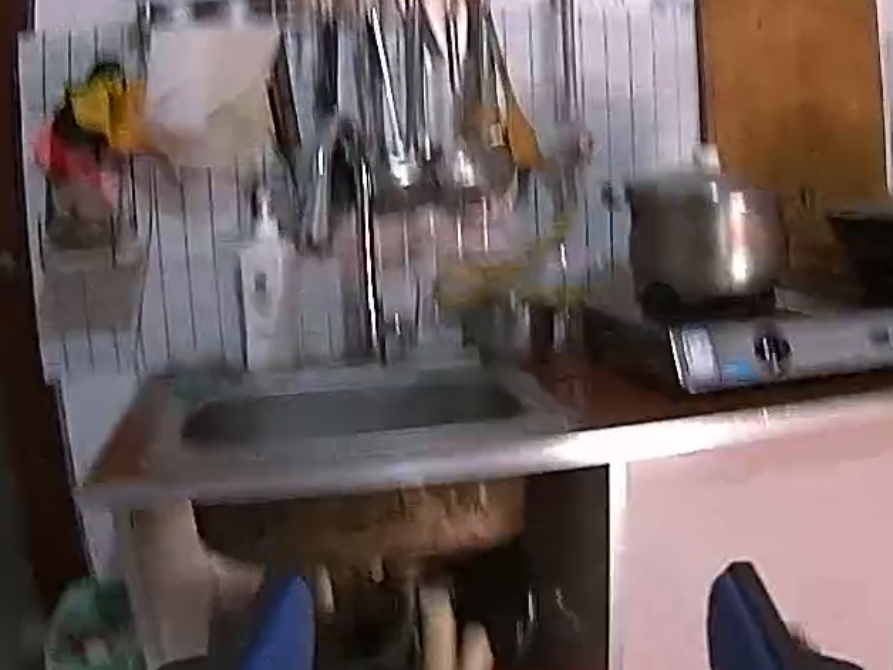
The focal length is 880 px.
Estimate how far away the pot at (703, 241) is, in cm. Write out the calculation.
Physical size ~ 22.0 cm
Opposite edges: (631, 228), (781, 222)
Apparent size = sqrt((781 - 631)**2 + (228 - 222)**2) = 150 px
Depth = focal length * physical size / apparent size = 880 * 22.0 / 150 = 129.1 cm
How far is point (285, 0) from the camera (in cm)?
131.0
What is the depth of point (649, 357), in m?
1.20
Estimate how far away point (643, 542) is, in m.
1.11
